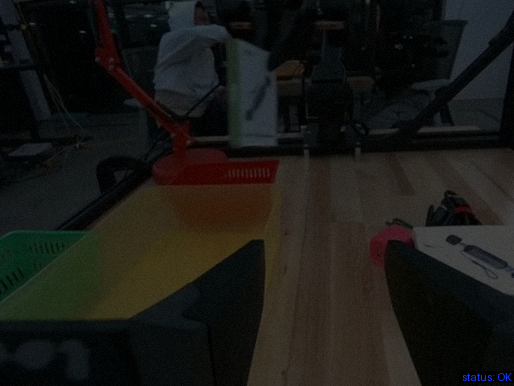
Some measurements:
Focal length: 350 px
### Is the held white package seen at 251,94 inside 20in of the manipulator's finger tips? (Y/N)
Y

